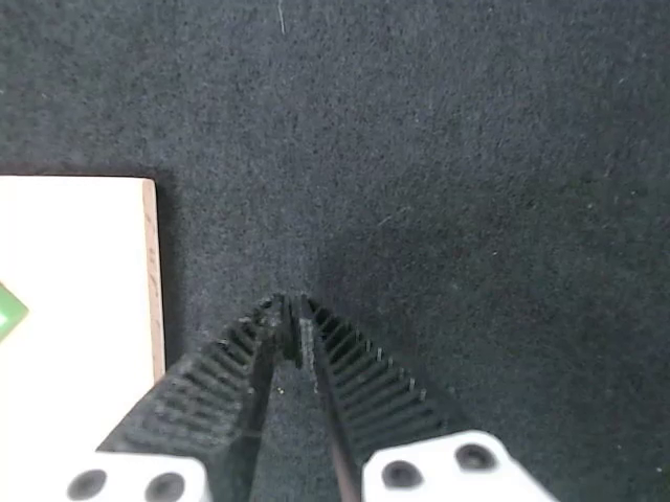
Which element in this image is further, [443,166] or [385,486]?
[443,166]

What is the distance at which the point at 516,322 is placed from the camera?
136 millimetres

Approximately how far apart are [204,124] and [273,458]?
10.0cm

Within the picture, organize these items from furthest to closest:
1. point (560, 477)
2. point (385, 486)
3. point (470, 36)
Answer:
1. point (560, 477)
2. point (470, 36)
3. point (385, 486)

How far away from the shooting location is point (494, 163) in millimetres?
129

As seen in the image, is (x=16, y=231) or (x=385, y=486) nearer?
(x=385, y=486)

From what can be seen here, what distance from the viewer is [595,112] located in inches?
4.97

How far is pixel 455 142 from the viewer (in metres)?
0.13

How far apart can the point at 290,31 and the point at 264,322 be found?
7.5 centimetres

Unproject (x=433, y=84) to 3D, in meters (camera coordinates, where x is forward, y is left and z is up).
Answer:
(0.126, -0.028, 0.042)

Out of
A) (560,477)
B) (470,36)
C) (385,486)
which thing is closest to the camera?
(385,486)

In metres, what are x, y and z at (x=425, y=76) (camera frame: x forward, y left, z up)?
(0.125, -0.025, 0.044)

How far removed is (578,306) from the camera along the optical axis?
0.442ft

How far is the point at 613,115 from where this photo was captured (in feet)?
0.41

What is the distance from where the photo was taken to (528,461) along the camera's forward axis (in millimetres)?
143

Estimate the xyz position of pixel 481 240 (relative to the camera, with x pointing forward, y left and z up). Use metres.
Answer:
(0.132, -0.042, 0.001)

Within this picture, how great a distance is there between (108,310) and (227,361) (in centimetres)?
5.4

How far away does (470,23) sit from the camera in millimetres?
123

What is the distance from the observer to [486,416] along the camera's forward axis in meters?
0.14

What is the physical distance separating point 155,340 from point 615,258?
13.2 cm

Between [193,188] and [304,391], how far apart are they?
6.7 centimetres

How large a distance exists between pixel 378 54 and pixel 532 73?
0.133 ft
